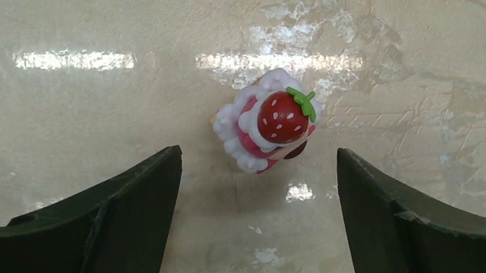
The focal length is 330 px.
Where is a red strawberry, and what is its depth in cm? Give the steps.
Position in the image: (282, 122)
Edge pixels: (267, 97), (293, 140)
Size in pixels = sqrt((293 - 267)^2 + (140 - 97)^2) = 50 px
Physical size ≈ 2.0 cm
Distance from the camera = focal length * physical size / size in pixels = 330 * 2.0 / 50 = 13.2 cm
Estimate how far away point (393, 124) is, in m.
0.21
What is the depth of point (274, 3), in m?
0.20
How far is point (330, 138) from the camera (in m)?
0.21
